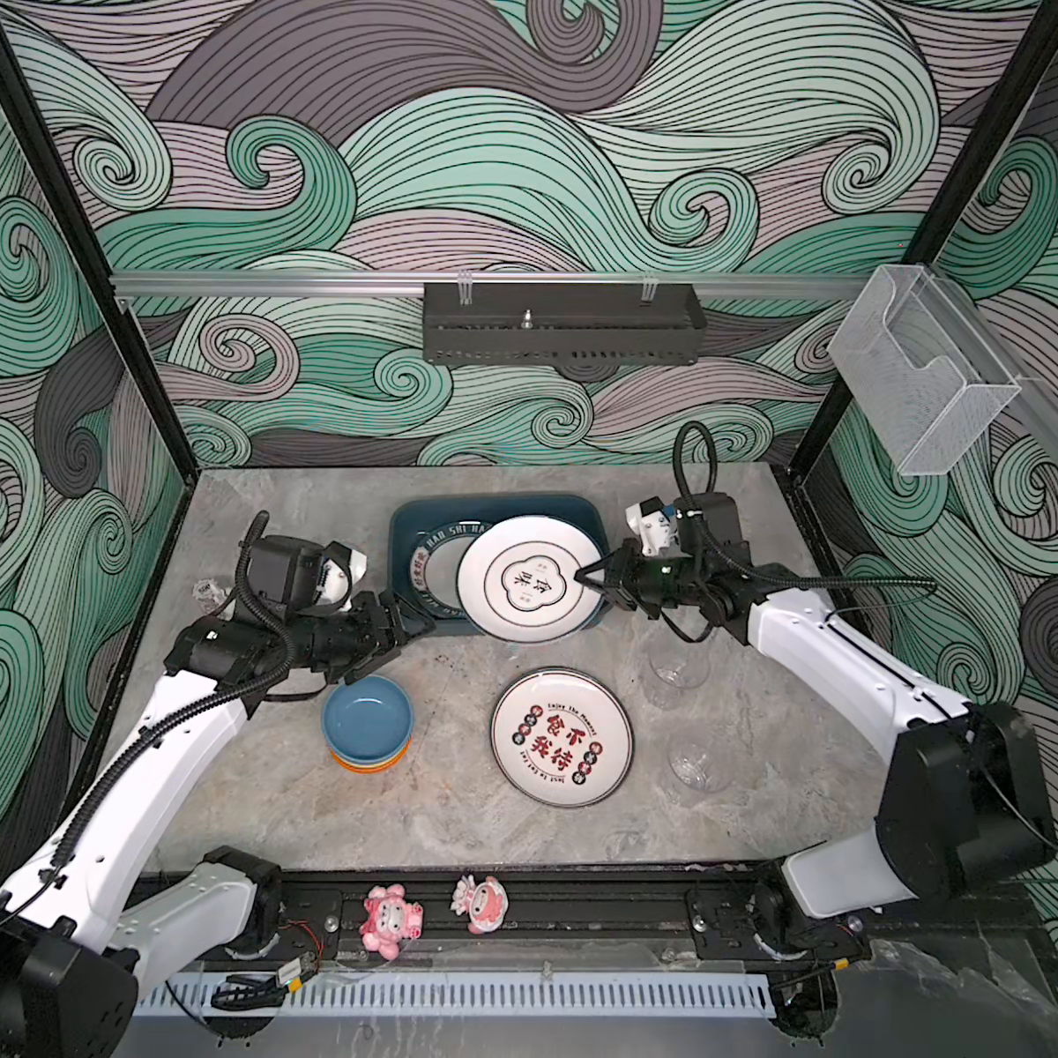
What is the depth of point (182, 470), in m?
1.254
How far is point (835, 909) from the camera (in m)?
0.598
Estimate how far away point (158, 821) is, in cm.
45.1
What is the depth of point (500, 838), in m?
0.814
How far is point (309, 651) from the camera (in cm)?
61.9
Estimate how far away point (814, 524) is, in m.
1.235
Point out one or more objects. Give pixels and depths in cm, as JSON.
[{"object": "pink white small figure", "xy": [485, 904], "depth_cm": 73.4}, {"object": "orange shallow bowl", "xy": [367, 769], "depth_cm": 81.1}, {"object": "clear plastic cup", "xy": [696, 765], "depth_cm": 87.3}, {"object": "pink plush pig figure", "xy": [390, 920], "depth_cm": 72.0}, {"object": "white slotted cable duct", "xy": [502, 994], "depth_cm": 71.0}]
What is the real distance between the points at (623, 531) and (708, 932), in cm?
61.7
